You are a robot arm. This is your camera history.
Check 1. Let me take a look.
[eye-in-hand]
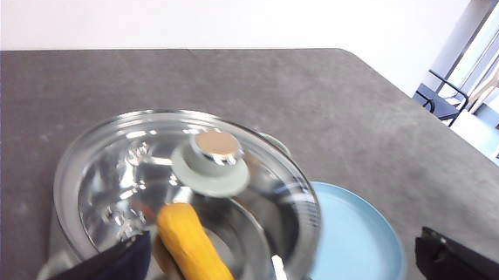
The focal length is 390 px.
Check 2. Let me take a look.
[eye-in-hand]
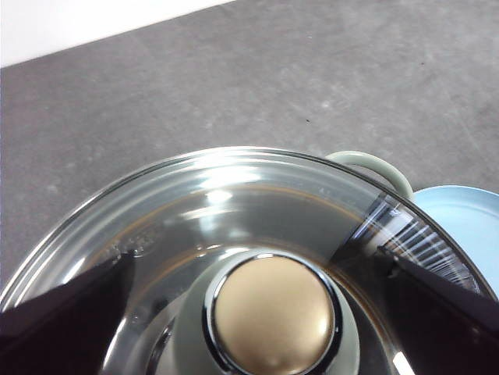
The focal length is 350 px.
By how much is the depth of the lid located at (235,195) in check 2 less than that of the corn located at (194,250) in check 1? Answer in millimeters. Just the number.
162
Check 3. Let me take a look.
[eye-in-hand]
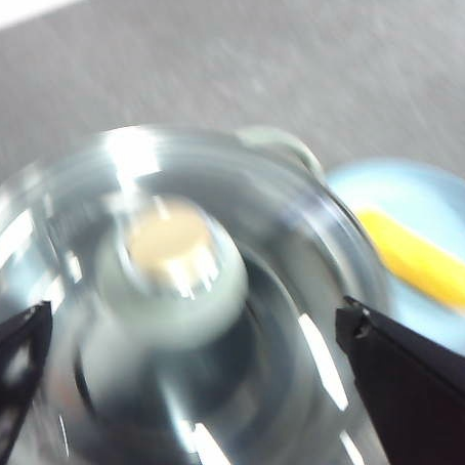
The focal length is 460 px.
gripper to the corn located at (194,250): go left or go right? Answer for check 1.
left
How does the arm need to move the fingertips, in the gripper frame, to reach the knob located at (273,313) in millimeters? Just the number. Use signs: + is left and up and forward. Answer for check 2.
[-6, -10, -17]
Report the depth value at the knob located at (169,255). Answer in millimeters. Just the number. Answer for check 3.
208
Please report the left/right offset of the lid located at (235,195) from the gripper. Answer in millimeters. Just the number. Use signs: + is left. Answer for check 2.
+12
